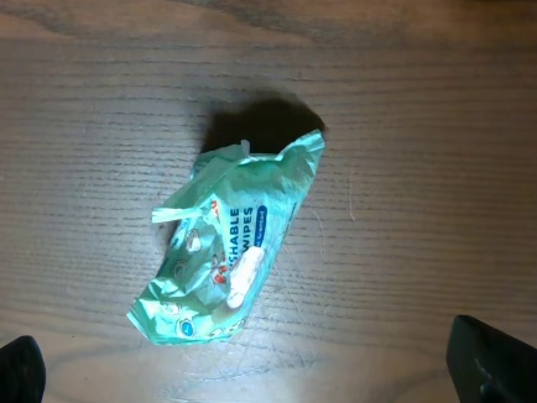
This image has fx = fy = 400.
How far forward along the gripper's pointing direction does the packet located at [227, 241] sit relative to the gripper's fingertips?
Approximately 6.8 cm.
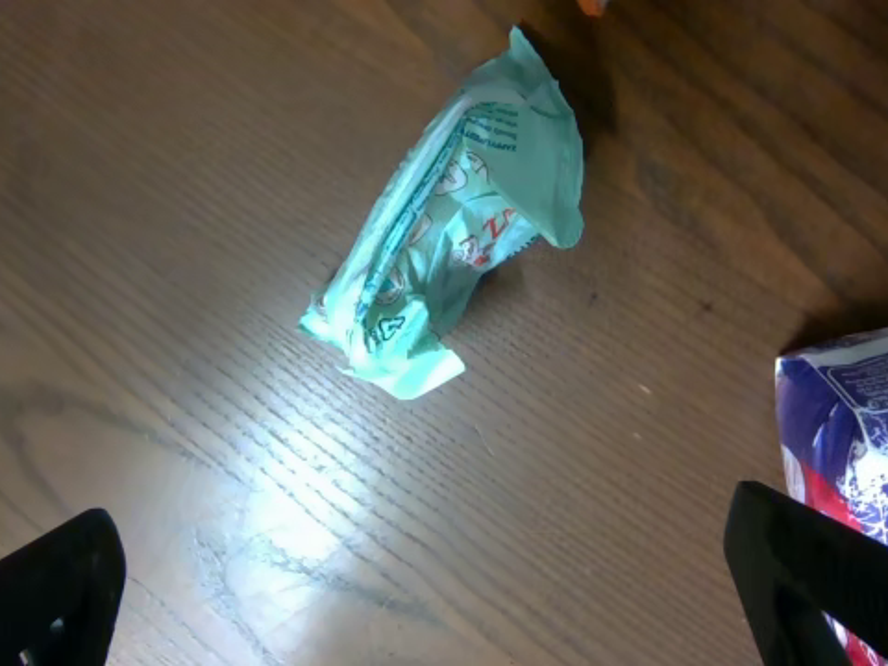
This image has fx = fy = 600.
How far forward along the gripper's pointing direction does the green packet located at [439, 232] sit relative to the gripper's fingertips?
Approximately 10.8 cm.
